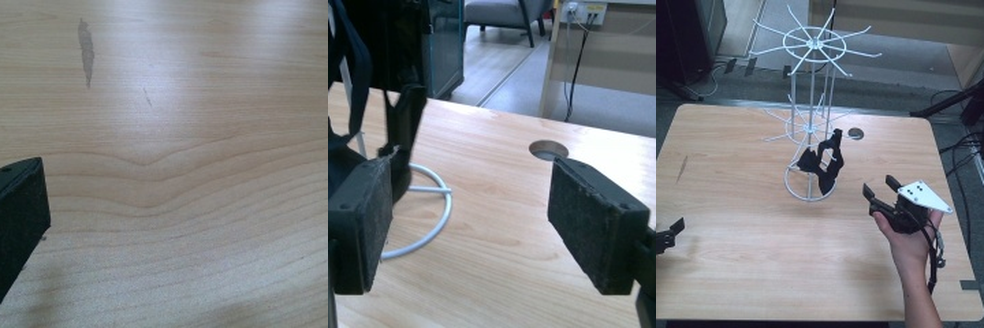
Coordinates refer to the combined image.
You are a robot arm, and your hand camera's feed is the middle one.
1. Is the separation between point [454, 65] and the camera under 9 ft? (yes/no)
yes
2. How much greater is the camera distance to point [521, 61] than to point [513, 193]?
8 ft
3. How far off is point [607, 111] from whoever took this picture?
7 ft
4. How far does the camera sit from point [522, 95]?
7 ft
